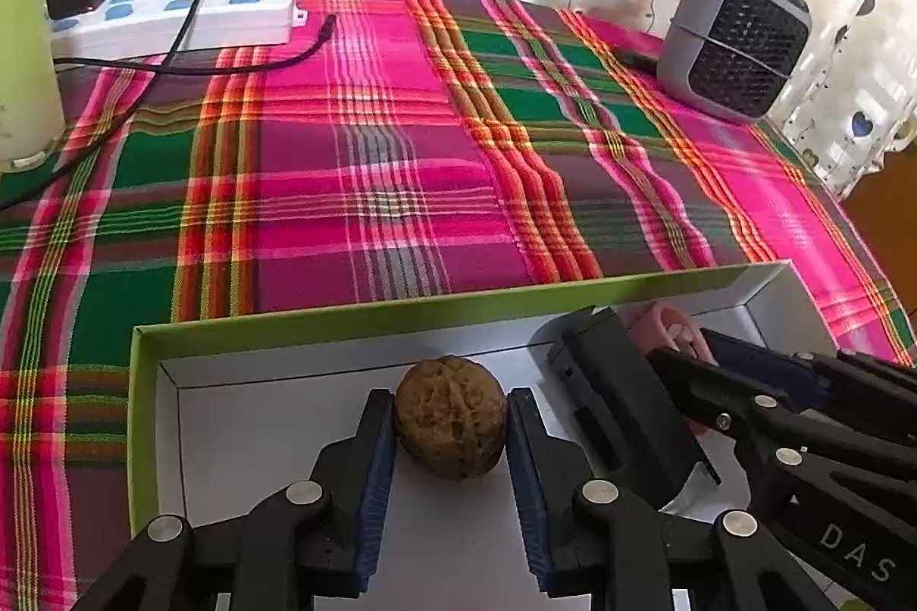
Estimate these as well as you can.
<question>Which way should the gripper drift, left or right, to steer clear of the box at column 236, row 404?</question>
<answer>right</answer>
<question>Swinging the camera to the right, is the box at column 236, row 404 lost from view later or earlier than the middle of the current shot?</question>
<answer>earlier</answer>
